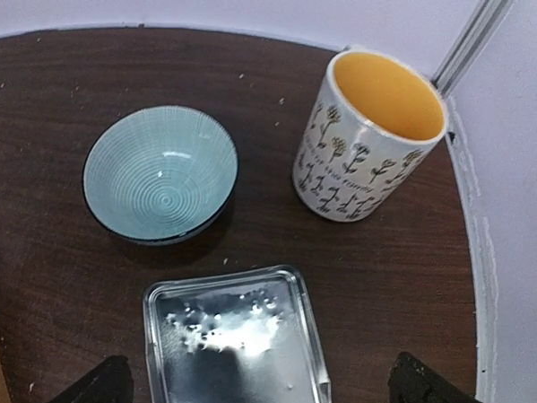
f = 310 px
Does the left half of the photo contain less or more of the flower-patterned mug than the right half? less
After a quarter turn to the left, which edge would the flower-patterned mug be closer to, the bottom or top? top
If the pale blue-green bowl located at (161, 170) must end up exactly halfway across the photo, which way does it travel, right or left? right
